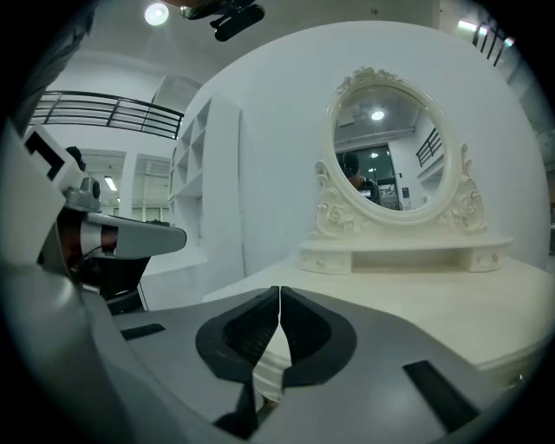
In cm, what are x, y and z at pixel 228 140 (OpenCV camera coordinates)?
(-34.3, -55.3, 75.3)

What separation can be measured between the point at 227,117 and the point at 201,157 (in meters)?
0.354

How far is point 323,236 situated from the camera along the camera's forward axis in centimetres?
50.2

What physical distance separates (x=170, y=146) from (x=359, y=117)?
3096mm

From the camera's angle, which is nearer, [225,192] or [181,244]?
[181,244]

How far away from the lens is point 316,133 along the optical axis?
0.521 metres

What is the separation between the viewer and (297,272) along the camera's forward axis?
431mm

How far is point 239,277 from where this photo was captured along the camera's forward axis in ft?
2.612

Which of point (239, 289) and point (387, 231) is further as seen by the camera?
point (387, 231)

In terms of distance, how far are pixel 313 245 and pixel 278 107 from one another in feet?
2.621

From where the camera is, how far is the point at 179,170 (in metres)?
1.059

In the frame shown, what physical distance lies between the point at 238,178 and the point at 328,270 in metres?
0.756

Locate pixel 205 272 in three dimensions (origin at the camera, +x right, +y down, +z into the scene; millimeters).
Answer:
(-395, 259, 620)

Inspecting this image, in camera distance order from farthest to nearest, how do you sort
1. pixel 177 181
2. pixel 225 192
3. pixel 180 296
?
pixel 177 181 → pixel 225 192 → pixel 180 296

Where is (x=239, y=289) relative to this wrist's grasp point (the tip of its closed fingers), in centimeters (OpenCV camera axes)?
(-10.4, 12.6, 22.3)

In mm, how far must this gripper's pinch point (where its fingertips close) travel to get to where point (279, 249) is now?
562

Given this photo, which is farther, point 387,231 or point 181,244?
point 387,231

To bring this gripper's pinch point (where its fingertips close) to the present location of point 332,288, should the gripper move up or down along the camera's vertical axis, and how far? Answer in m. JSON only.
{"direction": "down", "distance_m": 0.110}

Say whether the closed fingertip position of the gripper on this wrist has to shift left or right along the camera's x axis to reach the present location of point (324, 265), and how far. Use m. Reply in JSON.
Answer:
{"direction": "right", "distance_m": 0.144}

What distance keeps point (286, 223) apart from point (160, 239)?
21.85 inches

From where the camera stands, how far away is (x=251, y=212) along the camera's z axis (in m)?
0.773

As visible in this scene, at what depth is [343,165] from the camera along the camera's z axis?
45.9 centimetres

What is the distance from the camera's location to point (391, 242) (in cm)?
34.8

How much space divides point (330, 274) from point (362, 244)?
136mm

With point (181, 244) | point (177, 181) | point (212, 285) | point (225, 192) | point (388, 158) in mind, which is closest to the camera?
point (181, 244)

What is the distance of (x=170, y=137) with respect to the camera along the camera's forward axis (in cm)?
195.4

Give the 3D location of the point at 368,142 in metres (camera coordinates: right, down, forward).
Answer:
(0.343, -0.318, 0.407)
